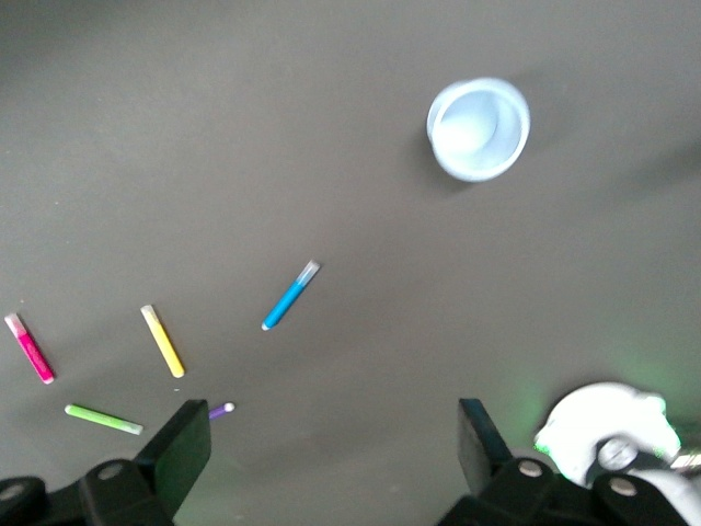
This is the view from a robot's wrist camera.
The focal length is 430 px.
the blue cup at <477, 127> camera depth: 488 millimeters
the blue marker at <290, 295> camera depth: 607 millimeters
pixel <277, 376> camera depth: 681 millimeters
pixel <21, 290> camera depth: 649 millimeters
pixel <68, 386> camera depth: 729 millimeters
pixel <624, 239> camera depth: 539 millimeters
